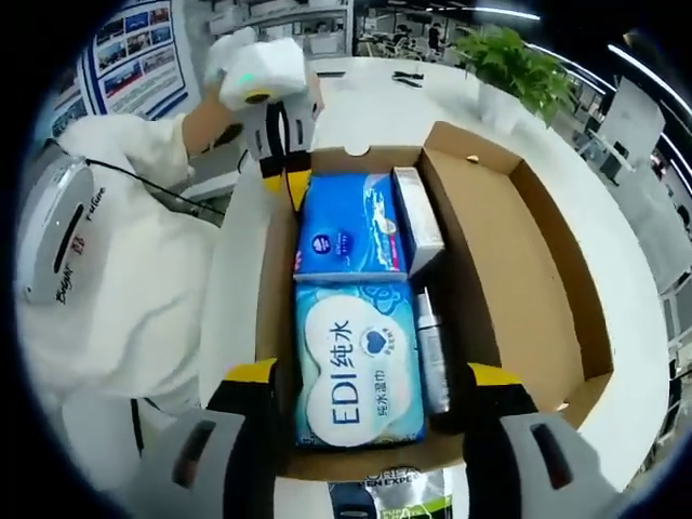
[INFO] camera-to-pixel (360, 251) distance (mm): 192
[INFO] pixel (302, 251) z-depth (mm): 194
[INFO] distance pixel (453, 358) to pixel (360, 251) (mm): 124
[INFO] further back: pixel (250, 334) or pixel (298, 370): pixel (250, 334)
